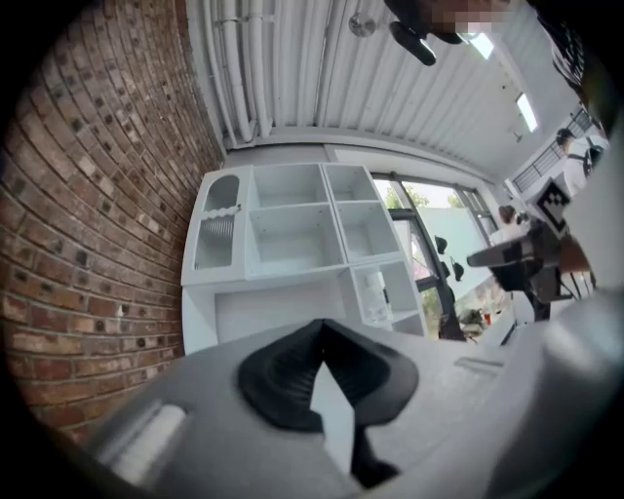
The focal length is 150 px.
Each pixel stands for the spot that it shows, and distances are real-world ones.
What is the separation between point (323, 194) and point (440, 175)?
2.405 m

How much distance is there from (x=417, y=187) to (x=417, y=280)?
143.9cm

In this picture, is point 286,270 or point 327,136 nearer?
point 286,270

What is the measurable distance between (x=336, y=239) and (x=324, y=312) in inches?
15.77

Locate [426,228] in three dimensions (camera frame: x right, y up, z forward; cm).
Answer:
(121.8, 22.0, 140.6)

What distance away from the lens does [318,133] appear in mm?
1264

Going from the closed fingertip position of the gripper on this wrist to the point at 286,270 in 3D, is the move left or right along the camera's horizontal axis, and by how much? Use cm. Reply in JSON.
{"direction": "left", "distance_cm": 17.0}

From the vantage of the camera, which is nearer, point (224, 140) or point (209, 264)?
point (209, 264)

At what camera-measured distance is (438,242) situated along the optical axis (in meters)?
1.472

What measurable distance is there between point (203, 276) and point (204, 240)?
0.163 meters

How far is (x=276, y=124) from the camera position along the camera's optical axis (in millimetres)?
1205

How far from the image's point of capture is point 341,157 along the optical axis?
4.731 ft

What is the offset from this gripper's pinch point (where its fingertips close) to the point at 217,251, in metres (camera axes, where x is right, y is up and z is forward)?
(-0.408, 0.039, 0.422)

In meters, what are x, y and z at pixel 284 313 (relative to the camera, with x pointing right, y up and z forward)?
(-0.168, -0.337, 0.714)

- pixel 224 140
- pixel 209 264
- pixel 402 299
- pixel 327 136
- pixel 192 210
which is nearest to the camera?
pixel 209 264

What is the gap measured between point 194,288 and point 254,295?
0.302 meters

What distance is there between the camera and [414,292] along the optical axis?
0.546 meters

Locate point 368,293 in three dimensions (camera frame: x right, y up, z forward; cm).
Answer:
(20.9, -18.6, 56.7)

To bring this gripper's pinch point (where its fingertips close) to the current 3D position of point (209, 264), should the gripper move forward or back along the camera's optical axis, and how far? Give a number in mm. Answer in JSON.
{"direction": "forward", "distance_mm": 400}

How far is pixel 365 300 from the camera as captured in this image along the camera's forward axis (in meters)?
0.565

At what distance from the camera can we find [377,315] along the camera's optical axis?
1.739 ft

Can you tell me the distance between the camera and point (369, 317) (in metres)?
0.537

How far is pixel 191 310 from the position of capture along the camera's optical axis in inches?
18.28

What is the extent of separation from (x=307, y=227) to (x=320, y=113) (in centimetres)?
129.2

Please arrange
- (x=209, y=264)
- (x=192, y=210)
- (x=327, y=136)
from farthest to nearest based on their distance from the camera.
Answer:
(x=327, y=136), (x=192, y=210), (x=209, y=264)

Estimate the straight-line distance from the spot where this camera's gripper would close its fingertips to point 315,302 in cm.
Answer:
68.7

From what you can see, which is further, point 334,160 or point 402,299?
point 334,160
